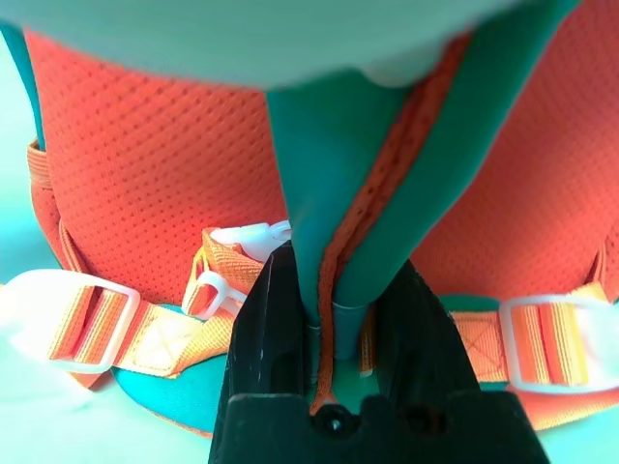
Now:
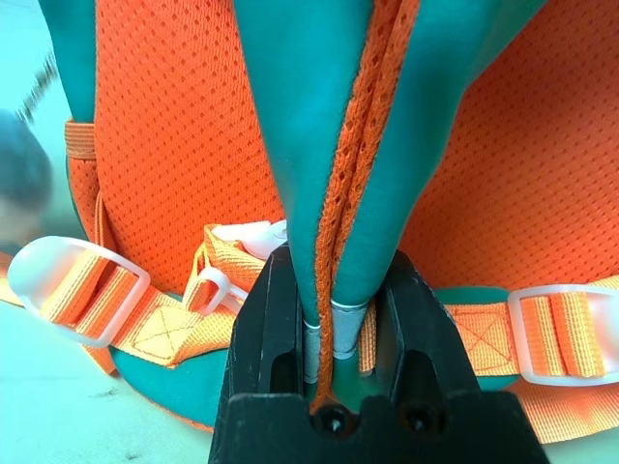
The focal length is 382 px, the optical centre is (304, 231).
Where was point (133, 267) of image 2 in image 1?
[121, 288]
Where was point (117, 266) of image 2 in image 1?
[104, 290]
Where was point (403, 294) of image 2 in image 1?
on the gripper
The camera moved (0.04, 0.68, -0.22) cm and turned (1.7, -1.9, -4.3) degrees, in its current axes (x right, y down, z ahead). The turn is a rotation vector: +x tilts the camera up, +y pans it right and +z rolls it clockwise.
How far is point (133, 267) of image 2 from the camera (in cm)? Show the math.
Match in image 1: (121, 288)
Lens distortion: small
Without the rotation = (121, 288) rotated by (-1.7, 1.9, 4.3) degrees = (131, 285)
Disparity in y = 285 - 267 = 18 px
Pixels from centre = 285 - 231 = 54 px
Depth = (focal length * move down - pixels from centre * move ahead) / disparity = (382 * 0.68 - 54 * (-0.22)) / 18 = (259.76 - (-11.88)) / 18 = 271.64 / 18 = 15.1 cm
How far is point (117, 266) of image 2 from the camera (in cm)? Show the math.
Match in image 1: (104, 290)
Lens distortion: small
Without the rotation = (104, 290) rotated by (-1.7, 1.9, 4.3) degrees = (115, 286)
Disparity in y = 286 - 266 = 20 px
Pixels from centre = 286 - 231 = 55 px
Depth = (focal length * move down - pixels from centre * move ahead) / disparity = (382 * 0.68 - 55 * (-0.22)) / 20 = (259.76 - (-12.1)) / 20 = 271.86 / 20 = 13.6 cm
